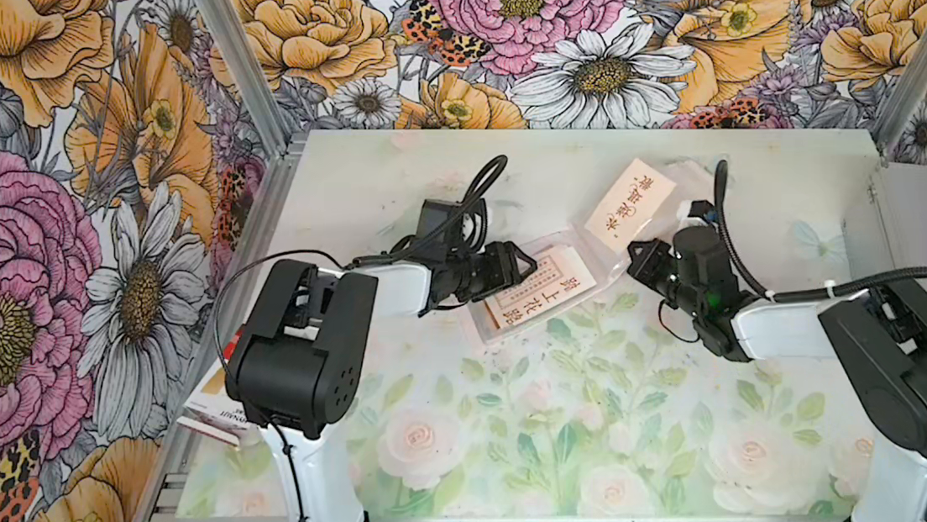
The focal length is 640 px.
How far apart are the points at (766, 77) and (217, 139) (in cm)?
97.3
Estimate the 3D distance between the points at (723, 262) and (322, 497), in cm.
49.7
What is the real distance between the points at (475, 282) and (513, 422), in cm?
20.2
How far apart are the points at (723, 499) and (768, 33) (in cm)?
74.4
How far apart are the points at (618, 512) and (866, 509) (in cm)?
30.3
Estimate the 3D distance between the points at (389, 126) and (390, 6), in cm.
27.8
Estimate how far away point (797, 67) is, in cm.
116.8
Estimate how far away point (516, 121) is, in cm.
126.0
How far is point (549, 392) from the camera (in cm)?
91.4
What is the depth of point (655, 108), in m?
1.241
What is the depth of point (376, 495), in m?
0.825
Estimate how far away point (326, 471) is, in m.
0.585
